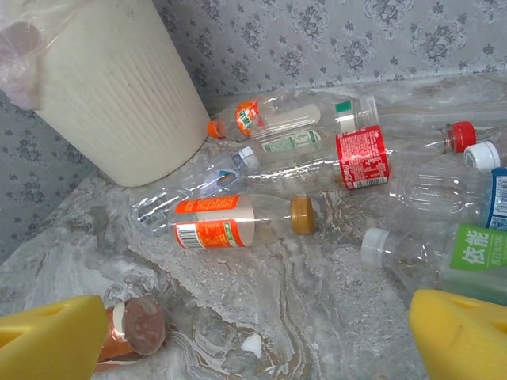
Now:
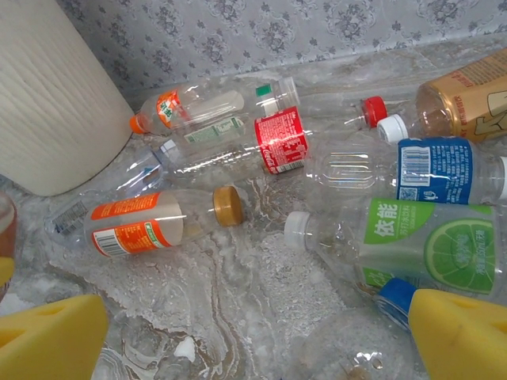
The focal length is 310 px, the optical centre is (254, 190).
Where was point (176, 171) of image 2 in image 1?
[255, 176]
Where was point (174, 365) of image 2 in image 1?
[241, 358]
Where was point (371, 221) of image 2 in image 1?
[459, 246]
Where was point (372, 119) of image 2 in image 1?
[459, 144]
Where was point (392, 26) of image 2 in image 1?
[483, 49]
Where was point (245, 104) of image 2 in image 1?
[320, 119]
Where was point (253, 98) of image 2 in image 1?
[330, 113]
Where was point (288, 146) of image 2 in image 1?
[369, 163]
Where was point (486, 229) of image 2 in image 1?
out of view
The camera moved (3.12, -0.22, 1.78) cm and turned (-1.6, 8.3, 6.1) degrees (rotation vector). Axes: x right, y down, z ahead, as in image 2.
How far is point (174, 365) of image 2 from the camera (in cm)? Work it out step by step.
Same point in image 1: (241, 358)
Lens distortion: small
Without the rotation = (241, 358) rotated by (1.6, -8.3, -6.1) degrees = (214, 352)
Disparity in x = 214 - 174 = 40 px
Pixels from centre = 214 - 254 = -40 px
Depth = (focal length * move right - pixels from centre * move ahead) / disparity = (310 * 3.12 - (-40) * 1.78) / 40 = (967.2 - (-71.2)) / 40 = 1038.4 / 40 = 26.0 cm
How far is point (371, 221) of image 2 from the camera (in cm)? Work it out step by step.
Same point in image 1: (459, 246)
Lens distortion: small
Without the rotation = (459, 246) rotated by (1.6, -8.3, -6.1) degrees = (403, 215)
Disparity in x = 403 - 371 = 32 px
Pixels from centre = 403 - 254 = 149 px
Depth = (focal length * move right - pixels from centre * move ahead) / disparity = (310 * 3.12 - 149 * 1.78) / 32 = (967.2 - 265.22) / 32 = 701.98 / 32 = 21.9 cm
